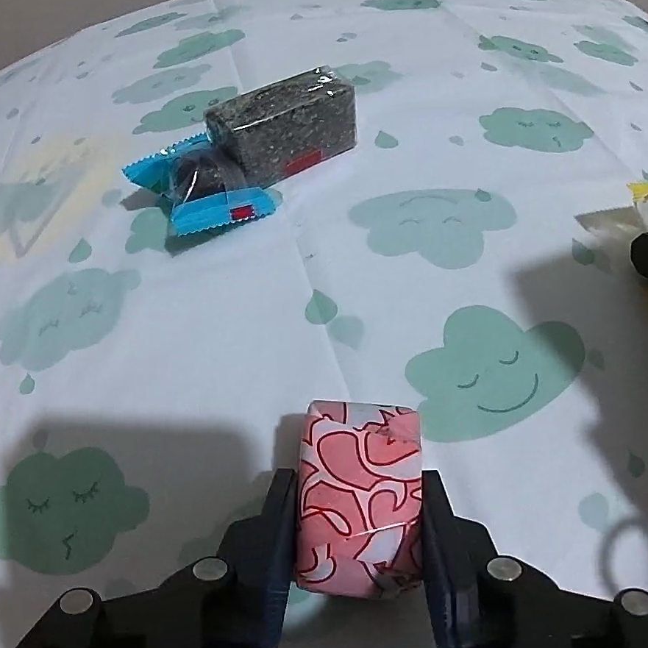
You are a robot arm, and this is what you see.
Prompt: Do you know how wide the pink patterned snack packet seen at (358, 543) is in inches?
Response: 1.1

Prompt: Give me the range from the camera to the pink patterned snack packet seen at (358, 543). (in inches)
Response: 3.9

